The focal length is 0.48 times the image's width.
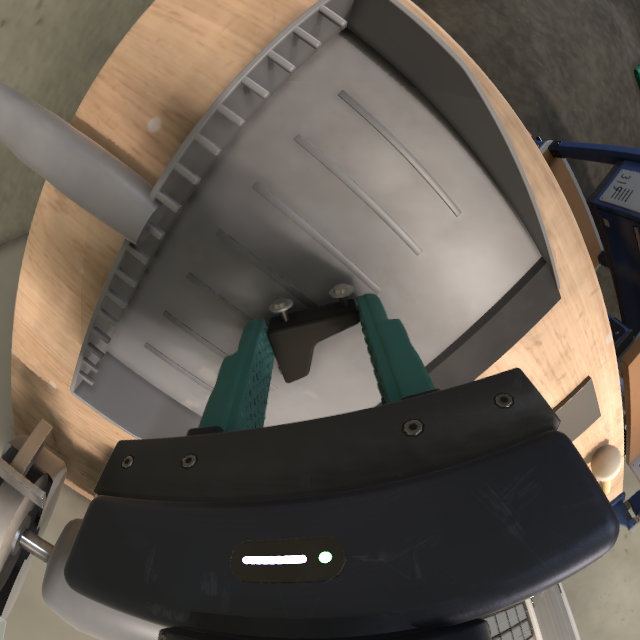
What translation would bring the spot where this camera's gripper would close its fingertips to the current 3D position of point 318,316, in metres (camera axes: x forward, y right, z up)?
(-0.008, 0.002, 0.004)

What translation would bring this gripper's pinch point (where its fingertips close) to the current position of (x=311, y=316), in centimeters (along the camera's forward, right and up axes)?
(-0.6, -0.1, 0.4)

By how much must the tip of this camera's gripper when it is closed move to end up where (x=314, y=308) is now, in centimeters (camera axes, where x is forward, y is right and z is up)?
(0.0, 0.0, 0.8)

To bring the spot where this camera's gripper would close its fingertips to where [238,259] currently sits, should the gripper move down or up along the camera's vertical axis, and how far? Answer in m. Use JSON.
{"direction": "up", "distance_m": 0.033}

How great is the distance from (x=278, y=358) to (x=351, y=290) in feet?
0.162

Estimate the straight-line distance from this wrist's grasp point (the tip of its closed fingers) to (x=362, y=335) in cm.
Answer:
3.5

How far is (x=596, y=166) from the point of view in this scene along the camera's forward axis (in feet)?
2.759

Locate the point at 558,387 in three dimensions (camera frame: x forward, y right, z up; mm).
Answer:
(212, 216, -61)

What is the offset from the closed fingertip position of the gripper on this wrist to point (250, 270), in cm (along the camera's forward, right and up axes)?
(0.0, -3.3, 2.7)

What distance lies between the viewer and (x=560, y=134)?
798mm

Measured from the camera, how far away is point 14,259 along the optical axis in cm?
42.7

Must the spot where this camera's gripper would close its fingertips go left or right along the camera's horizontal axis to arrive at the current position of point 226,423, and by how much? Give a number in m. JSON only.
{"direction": "left", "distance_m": 0.026}

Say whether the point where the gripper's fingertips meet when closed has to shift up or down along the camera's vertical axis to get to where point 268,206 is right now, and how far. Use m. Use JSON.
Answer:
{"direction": "up", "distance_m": 0.056}

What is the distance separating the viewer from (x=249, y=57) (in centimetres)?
10.4

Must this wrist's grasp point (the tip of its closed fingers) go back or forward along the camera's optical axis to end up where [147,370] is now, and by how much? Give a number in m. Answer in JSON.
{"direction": "forward", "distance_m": 0.030}

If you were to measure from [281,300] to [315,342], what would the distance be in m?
0.026

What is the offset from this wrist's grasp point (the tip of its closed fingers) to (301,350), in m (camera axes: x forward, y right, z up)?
(-0.004, -0.006, -0.013)

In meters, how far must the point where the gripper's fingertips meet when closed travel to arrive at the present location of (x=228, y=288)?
0.050

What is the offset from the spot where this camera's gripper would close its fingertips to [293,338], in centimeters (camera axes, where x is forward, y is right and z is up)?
(-0.7, -1.0, -0.7)

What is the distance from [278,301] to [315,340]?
26 millimetres
